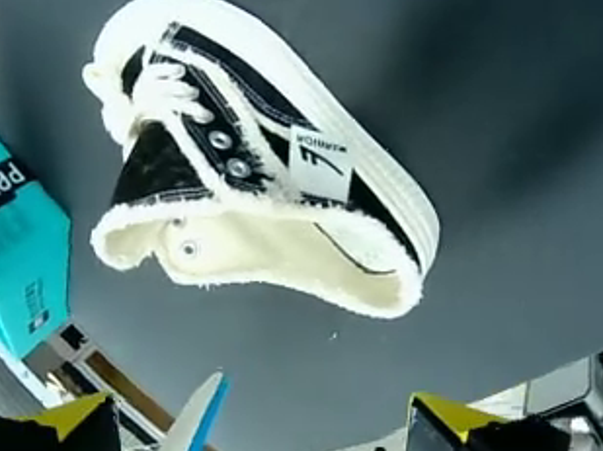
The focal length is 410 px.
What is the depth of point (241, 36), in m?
0.210
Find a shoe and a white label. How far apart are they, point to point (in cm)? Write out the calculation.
Shoe: at (254, 178), depth: about 18.1 cm
White label: at (319, 155), depth: about 19.8 cm
Difference across the image: about 3.5 cm
Depth difference = 19.8 - 18.1 = 1.7 cm
Distance = sqrt(difference across the image^2 + depth difference^2) = sqrt(3.5^2 + 1.7^2) = 3.9 cm
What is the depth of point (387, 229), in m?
0.200
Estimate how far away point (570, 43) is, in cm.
13.6
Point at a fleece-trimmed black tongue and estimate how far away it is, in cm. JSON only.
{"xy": [159, 174], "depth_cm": 18.1}
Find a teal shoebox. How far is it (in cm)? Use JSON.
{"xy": [2, 233], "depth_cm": 44.8}
